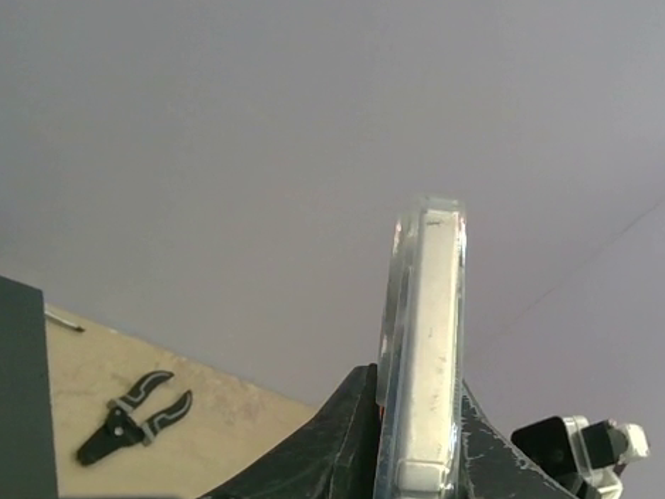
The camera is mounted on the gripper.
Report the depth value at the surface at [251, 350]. 79.4 cm
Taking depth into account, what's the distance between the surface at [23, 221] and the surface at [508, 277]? 58.3 cm
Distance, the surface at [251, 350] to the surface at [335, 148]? 29.7 cm
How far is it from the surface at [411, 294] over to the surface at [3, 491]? 42.7 cm
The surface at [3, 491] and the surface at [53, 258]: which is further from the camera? the surface at [53, 258]
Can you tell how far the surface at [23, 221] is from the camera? 60.2 cm
